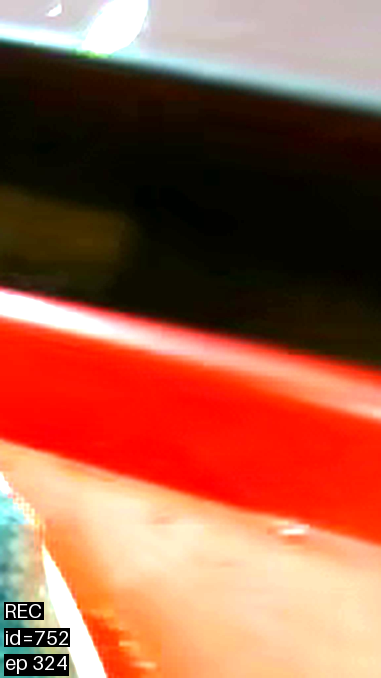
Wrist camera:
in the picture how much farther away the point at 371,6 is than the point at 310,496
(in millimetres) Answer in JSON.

{"result_mm": 23}

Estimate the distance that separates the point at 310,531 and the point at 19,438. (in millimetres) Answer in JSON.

{"result_mm": 36}

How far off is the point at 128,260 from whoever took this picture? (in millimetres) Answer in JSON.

{"result_mm": 109}

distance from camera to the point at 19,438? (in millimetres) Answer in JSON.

{"result_mm": 102}

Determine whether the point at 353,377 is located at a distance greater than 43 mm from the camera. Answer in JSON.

{"result": true}

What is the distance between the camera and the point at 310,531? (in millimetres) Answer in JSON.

{"result_mm": 94}

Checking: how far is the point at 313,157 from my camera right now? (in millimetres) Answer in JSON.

{"result_mm": 110}

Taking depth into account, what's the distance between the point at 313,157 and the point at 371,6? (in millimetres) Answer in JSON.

{"result_mm": 21}

